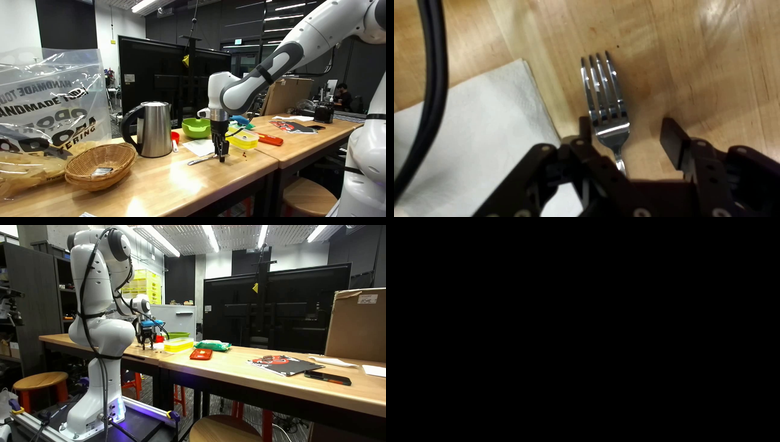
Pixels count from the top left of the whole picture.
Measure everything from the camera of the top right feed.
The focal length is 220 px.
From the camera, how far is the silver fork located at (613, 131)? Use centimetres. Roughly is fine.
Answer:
16
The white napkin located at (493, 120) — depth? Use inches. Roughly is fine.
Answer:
7
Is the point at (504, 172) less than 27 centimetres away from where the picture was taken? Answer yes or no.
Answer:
yes
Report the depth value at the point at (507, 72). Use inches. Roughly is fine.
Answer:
7
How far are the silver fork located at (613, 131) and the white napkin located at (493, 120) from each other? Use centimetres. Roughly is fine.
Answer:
10
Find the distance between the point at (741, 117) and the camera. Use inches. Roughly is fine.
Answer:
7
